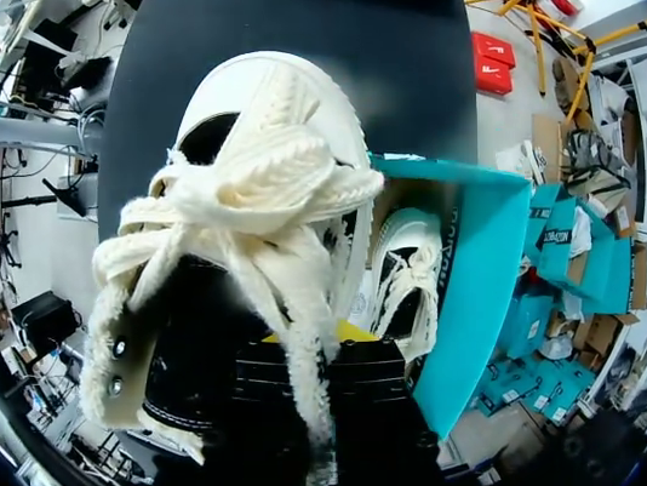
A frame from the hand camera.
Question: the depth at the shoe seen at x=238, y=252? A rough figure will do.
Answer: 3 in

Question: If you measured from the camera, would the surface at x=450, y=239 or the shoebox seen at x=479, y=266 be closer?
Answer: The shoebox seen at x=479, y=266

Question: Does the surface at x=410, y=114 sit beyond the 19 in mark from the camera? True or false?
Answer: False

Question: Please report the distance between the lens and the surface at x=422, y=96. A rough figure will do.
Answer: 13 in

Question: Report the point-to-point distance between the shoe seen at x=238, y=252 and the shoebox seen at x=479, y=266. A rough figure will do.
Answer: 13 in

Question: At what distance from the camera does the surface at x=423, y=217 appear? A rough figure will do.
Answer: 12 in

Question: Please tell me the depth of the surface at x=376, y=142 as seen from the camera. A rough figure will do.
Answer: 13 in

